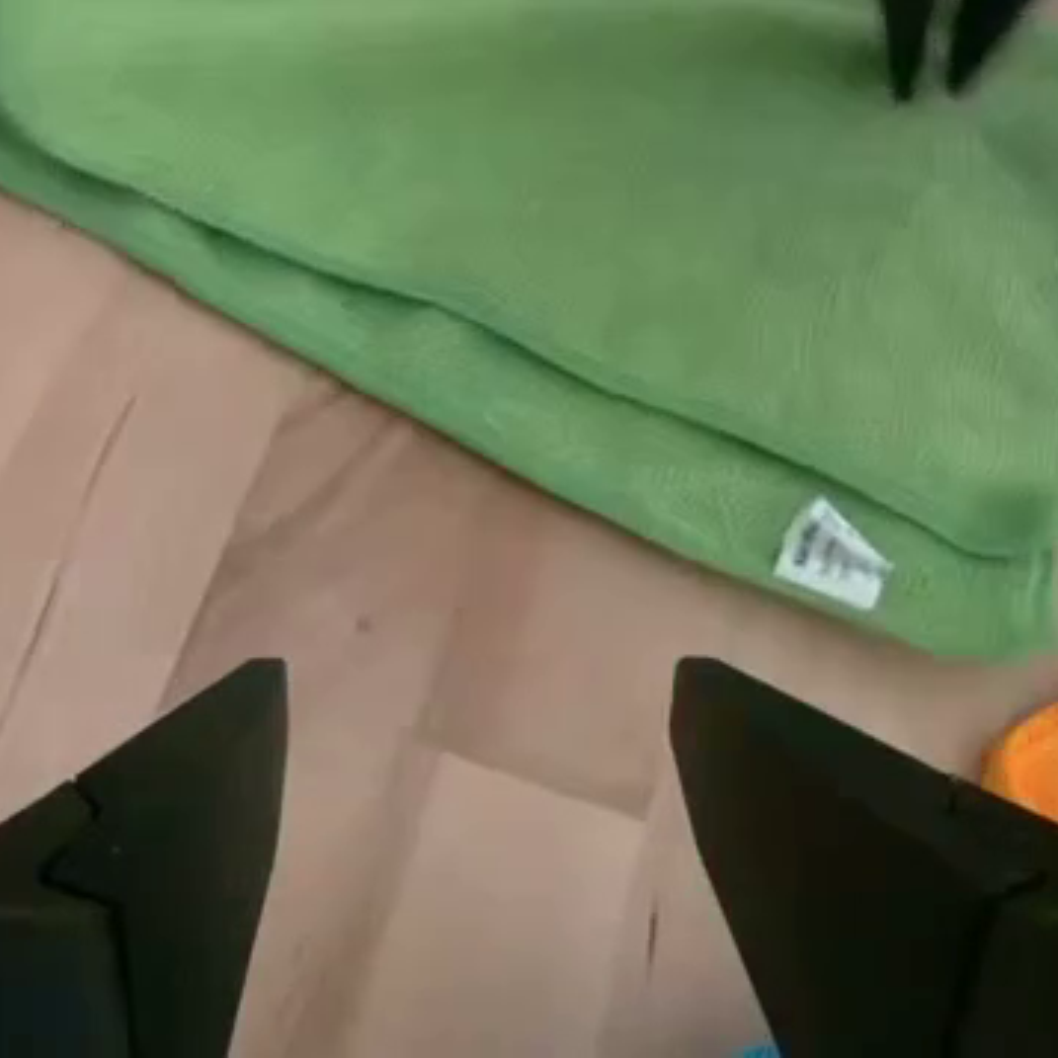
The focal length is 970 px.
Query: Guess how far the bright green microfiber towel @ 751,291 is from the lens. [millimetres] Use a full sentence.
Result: The bright green microfiber towel @ 751,291 lies at roughly 232 millimetres from the camera.
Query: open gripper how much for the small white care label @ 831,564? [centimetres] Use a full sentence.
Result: To fit around the small white care label @ 831,564, the fingers should spread 2.3 centimetres.
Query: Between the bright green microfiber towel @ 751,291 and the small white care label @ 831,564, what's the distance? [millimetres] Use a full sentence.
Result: As the crow flies, the bright green microfiber towel @ 751,291 to the small white care label @ 831,564 is 70 millimetres.
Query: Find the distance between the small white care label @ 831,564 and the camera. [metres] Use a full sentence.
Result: Measured from the camera, the small white care label @ 831,564 is 0.205 metres away.
